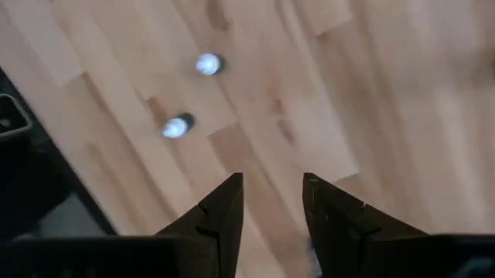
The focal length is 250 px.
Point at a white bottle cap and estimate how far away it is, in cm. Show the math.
Location: (209, 64)
Edge pixels: (196, 64), (220, 64)
Apparent size = 220 - 196 = 24 px
Real size ≈ 2.1 cm
Distance from the camera = focal length × real size / apparent size = 250 × 2.1 / 24 = 21.9 cm
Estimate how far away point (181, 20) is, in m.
0.241
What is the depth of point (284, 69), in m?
0.241
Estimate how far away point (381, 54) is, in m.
0.225
